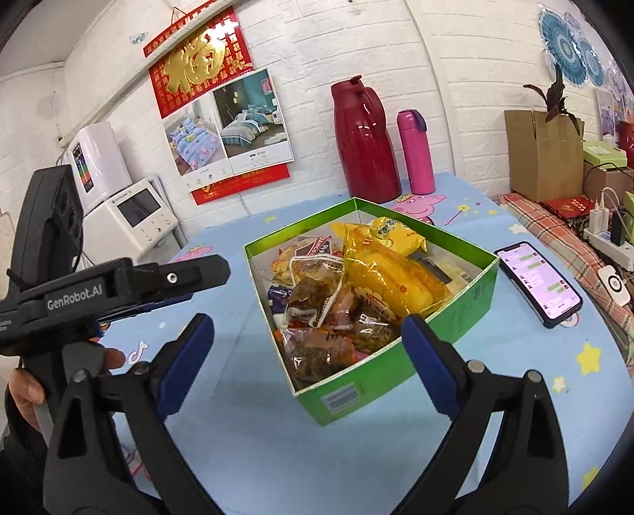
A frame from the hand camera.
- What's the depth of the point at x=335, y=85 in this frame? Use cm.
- 46.0 cm
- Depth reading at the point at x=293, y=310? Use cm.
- 21.2 cm
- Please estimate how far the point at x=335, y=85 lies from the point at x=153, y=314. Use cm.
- 63.1 cm
